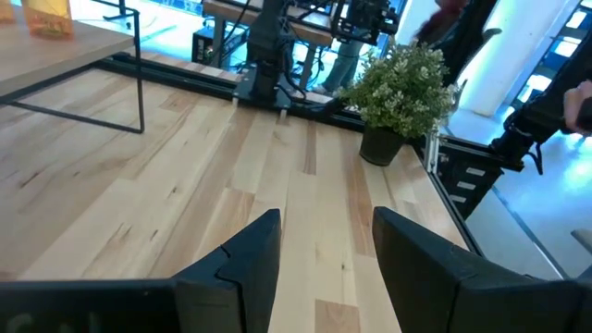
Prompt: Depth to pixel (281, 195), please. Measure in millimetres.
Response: Around 433 millimetres

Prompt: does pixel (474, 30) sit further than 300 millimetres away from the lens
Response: Yes

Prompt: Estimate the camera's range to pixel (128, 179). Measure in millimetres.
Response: Around 385 millimetres

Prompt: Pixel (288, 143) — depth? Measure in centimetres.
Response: Around 56.3 centimetres

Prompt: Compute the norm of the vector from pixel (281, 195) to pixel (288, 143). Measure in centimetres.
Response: Around 15.6 centimetres

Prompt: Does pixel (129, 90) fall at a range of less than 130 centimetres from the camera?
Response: Yes

